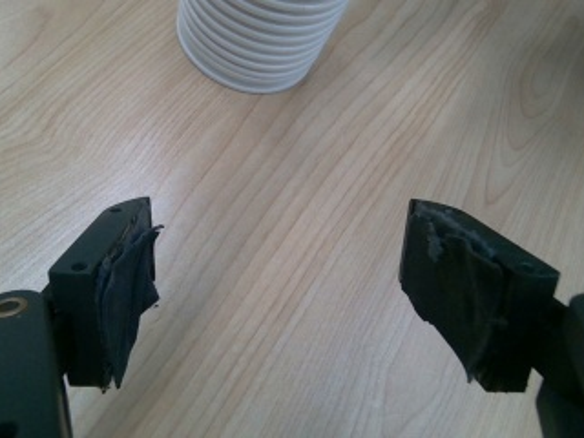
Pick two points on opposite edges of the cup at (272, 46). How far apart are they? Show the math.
Physical size ≈ 6.6 cm
Edge pixels: (181, 46), (323, 46)
Size in pixels = 323 - 181 = 142 px
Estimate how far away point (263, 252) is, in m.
0.163
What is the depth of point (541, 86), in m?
0.248
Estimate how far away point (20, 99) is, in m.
0.161
